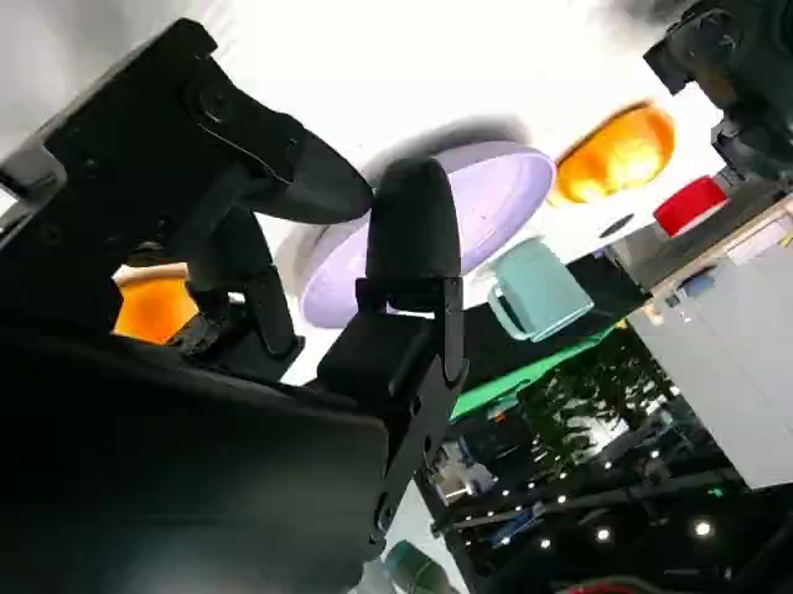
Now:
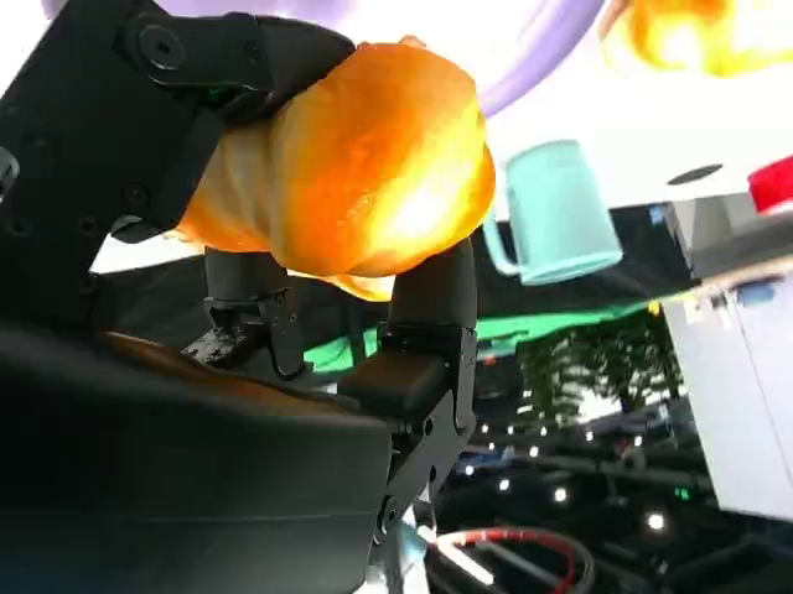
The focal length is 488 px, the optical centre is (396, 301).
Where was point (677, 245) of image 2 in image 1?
[621, 268]
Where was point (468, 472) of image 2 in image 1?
[505, 542]
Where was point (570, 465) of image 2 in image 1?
[601, 501]
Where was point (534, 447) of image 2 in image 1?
[561, 495]
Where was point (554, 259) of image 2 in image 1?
[550, 323]
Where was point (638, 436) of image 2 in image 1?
[654, 450]
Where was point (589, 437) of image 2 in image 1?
[608, 465]
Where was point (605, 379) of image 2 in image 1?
[602, 403]
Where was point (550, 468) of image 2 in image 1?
[584, 510]
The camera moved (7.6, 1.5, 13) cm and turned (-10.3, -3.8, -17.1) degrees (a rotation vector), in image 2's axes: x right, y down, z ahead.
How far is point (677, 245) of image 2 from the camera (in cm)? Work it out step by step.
Same point in image 1: (621, 268)
Lens distortion: small
Corrected for the turn = (621, 268) rotated by (10.3, 3.8, 17.1) degrees = (678, 254)
Disparity in y = 254 − 245 = 9 px, too small to triangulate
Estimated depth ≈ 98.8 cm
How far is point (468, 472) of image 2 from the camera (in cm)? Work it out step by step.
Same point in image 1: (505, 542)
Lens distortion: small
Corrected for the turn = (505, 542) rotated by (10.3, 3.8, 17.1) degrees = (471, 468)
Disparity in y = 468 − 472 = -4 px, too small to triangulate
Estimated depth ≈ 453.3 cm
